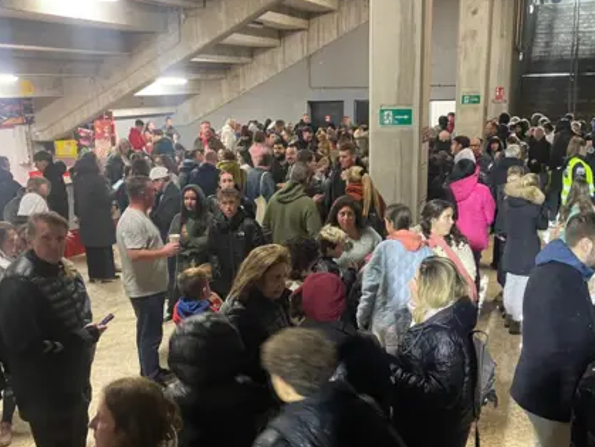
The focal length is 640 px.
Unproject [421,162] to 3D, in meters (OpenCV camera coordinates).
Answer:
(1.48, -0.73, 7.70)

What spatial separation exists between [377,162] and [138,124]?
938 cm

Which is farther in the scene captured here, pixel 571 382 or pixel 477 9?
pixel 477 9

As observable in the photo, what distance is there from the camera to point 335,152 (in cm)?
1040

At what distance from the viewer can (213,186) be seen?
23.1 ft

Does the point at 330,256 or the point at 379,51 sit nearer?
the point at 330,256

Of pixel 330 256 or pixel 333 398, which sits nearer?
pixel 333 398

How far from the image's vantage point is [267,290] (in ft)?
10.7

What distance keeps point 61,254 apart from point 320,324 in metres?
1.39

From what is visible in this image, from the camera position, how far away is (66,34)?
42.8ft

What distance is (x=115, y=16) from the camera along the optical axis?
12843 millimetres

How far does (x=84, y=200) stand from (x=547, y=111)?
17.6 m

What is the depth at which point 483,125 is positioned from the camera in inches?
506

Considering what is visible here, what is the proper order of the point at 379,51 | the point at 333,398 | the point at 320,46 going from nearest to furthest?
the point at 333,398
the point at 379,51
the point at 320,46

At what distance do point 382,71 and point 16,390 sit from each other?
5.39 metres

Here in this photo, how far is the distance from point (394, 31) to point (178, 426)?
234 inches

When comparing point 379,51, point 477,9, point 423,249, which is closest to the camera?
point 423,249

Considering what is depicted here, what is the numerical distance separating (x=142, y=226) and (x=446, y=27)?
1770 cm

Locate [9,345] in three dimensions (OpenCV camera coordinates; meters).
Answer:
(-1.40, 0.60, 3.18)

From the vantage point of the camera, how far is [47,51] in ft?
45.7

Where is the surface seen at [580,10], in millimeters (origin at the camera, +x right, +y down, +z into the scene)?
(10633, -7988, 24329)

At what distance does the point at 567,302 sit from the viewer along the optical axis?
9.60 ft

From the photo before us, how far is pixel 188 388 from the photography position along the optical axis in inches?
99.6
